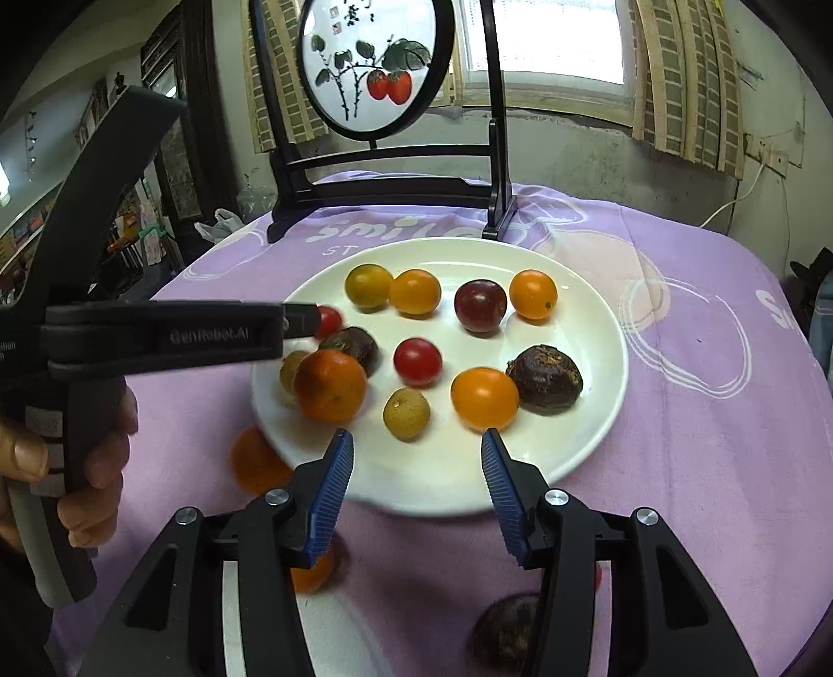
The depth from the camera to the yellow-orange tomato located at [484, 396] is 0.157 m.
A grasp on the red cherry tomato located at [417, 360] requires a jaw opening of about 0.028 m.
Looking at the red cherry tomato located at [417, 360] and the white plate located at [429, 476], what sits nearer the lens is the white plate.
